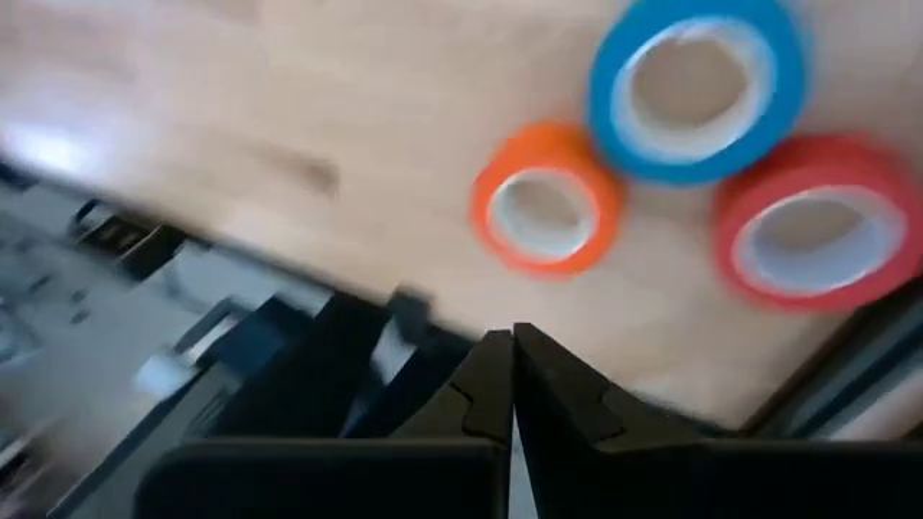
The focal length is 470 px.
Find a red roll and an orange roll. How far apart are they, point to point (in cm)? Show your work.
Red roll: pixel (825, 167), depth ≈ 14.2 cm
Orange roll: pixel (550, 238), depth ≈ 20.6 cm
Gap in the image plane ≈ 7.5 cm
Depth gap = 20.6 − 14.2 = 6.4 cm
Straight-line distance = √(gap in the image plane² + depth gap²) = √(7.5² + 6.4²) = 9.9 cm
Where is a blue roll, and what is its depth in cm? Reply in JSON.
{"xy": [665, 153], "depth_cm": 15.2}
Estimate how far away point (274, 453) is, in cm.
3.5
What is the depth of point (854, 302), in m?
0.16
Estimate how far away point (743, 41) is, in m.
0.13
